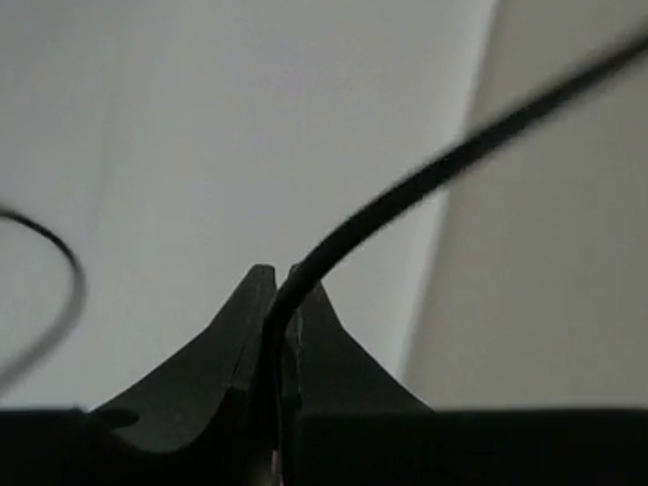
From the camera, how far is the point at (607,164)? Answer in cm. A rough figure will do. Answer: Roughly 60 centimetres.
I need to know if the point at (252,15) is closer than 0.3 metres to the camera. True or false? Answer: False.
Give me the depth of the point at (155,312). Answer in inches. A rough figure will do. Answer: Roughly 16 inches.
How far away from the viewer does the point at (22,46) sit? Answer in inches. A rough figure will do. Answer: Roughly 11 inches.
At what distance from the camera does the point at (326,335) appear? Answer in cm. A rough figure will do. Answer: Roughly 10 centimetres.
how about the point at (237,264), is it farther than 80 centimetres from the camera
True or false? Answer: False.
